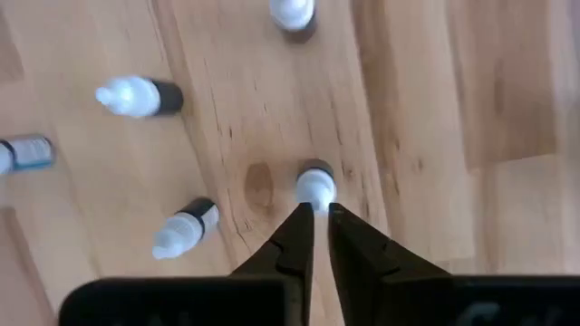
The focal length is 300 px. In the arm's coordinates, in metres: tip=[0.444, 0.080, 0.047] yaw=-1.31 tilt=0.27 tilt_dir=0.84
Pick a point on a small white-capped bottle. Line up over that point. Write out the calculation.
Small white-capped bottle: at (315, 185)
Going straight down, the gripper lands at: (327, 192)
Gap right in the picture ≈ -0.005 m
Gap up in the picture ≈ 0.003 m
Picture right, in the arm's axes = (cos(yaw), sin(yaw)) = (cos(-1.31), sin(-1.31)) = (0.258, -0.966)
Picture up, in the arm's axes = (-sin(yaw), cos(yaw)) = (0.966, 0.258)
Move = gap right * picture right + gap up * picture up = -0.005 * (0.258, -0.966) + 0.003 * (0.966, 0.258) = (0.002, 0.006) m
New position = tip + move = (0.444, 0.080) + (0.002, 0.006) = (0.446, 0.086) m
Length of the move = sqrt(0.002^2 + 0.006^2) = 0.006 m
Lined up to begin with (within 0.02 m)? 0.006 < 0.02, so yes
